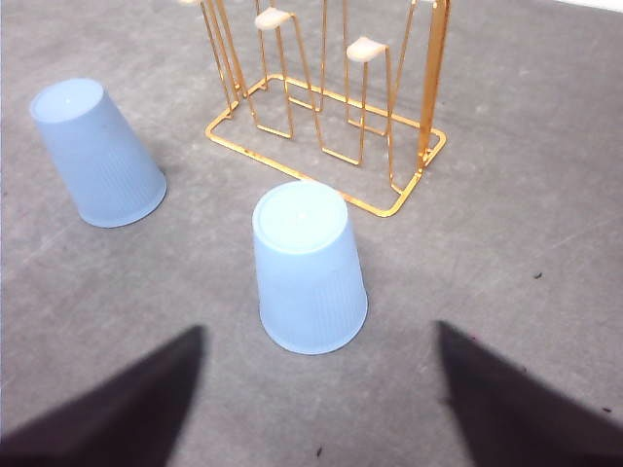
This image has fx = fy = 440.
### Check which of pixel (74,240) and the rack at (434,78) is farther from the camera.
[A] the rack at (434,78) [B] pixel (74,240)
B

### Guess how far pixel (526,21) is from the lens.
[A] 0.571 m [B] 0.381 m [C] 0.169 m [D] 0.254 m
A

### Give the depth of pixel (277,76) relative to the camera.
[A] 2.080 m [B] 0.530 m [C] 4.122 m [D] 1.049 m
B

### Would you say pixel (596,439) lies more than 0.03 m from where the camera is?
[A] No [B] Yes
B

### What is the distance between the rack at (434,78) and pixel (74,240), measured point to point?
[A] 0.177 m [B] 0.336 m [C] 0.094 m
B

